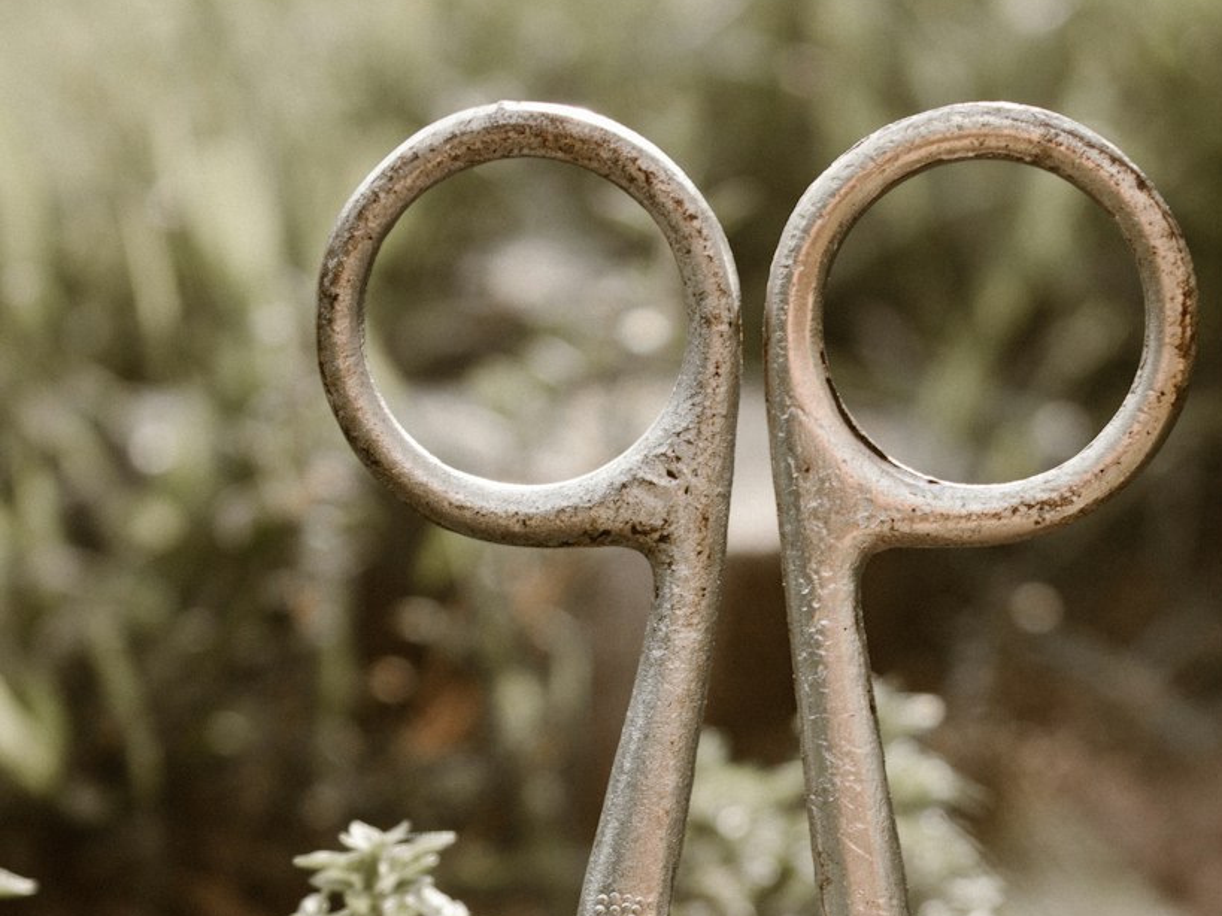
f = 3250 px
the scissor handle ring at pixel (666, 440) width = 0.033 metres
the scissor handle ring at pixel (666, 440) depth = 0.254 metres
